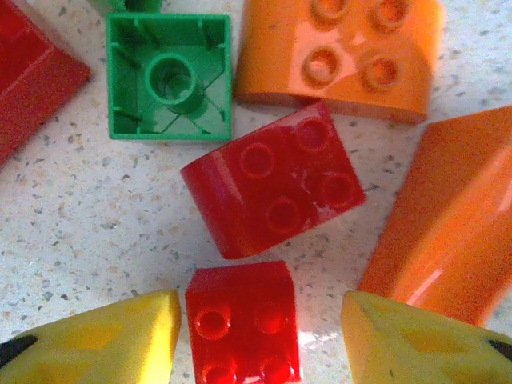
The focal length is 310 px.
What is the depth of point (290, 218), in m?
0.087
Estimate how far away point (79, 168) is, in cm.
10.3
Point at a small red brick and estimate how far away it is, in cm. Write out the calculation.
Pixel: (240, 324)
Endpoints: (188, 330), (296, 321)
Apparent size = sqrt((296 - 188)^2 + (330 - 321)^2) = 108 px
True size ≈ 3.0 cm
Depth = focal length * true size / apparent size = 310 * 3.0 / 108 = 8.6 cm
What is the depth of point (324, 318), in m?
0.110
